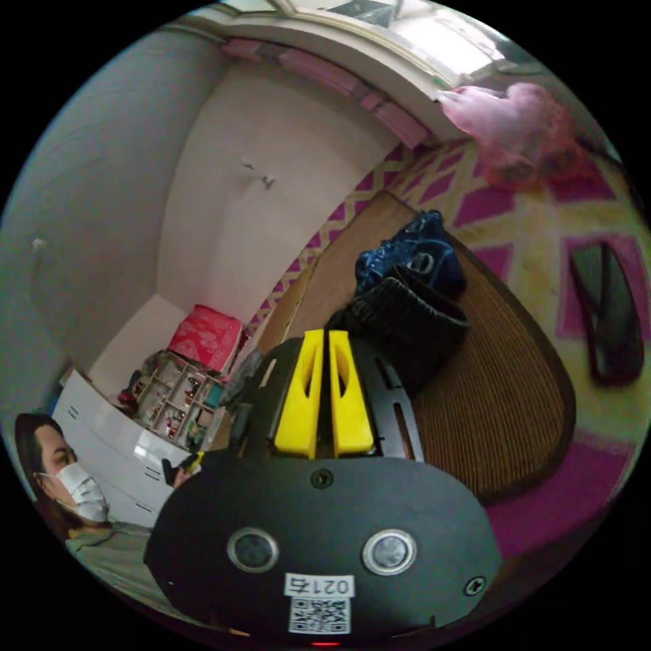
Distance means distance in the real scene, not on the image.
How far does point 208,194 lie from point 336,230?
187.7cm

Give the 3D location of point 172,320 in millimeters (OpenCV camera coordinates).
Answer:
(-3381, -228, 3445)

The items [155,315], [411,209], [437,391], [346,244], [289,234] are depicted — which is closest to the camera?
[437,391]

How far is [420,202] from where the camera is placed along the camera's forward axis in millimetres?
768

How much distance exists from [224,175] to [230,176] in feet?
0.35

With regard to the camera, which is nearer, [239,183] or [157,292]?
[239,183]

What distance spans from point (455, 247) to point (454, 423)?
0.43m

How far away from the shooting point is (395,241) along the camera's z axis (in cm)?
64.9

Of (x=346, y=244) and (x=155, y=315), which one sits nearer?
(x=346, y=244)

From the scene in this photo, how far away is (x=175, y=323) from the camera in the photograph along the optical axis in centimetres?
346.1

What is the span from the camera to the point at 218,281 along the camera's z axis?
3.03 m

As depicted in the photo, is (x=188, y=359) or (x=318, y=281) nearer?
(x=318, y=281)

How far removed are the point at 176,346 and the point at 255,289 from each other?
73.09 inches

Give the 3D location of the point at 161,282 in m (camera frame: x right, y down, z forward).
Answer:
(-3.502, -1.028, 3.132)

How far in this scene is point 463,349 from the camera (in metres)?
0.29

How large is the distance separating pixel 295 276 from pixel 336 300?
1981 millimetres

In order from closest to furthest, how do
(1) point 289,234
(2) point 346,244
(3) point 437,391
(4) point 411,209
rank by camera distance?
(3) point 437,391
(4) point 411,209
(2) point 346,244
(1) point 289,234

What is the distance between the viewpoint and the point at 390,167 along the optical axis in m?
1.60

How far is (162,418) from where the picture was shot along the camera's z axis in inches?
98.50

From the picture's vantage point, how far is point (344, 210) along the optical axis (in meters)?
2.03

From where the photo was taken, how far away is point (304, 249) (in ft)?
8.09

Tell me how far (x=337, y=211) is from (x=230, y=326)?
9.297 feet

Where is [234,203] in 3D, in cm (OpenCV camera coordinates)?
(-121.5, -170.1, 206.9)
